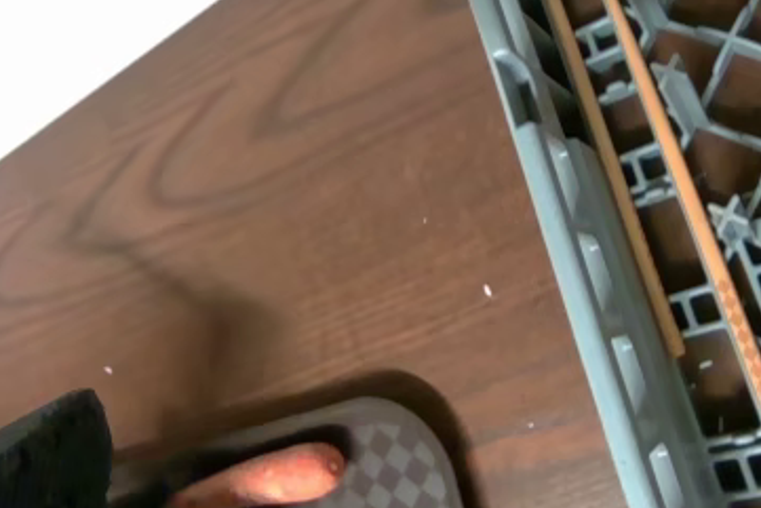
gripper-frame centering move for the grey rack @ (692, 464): 0.101 m to the right, 0.131 m down
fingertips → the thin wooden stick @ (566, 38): 0.271 m
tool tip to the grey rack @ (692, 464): 0.206 m
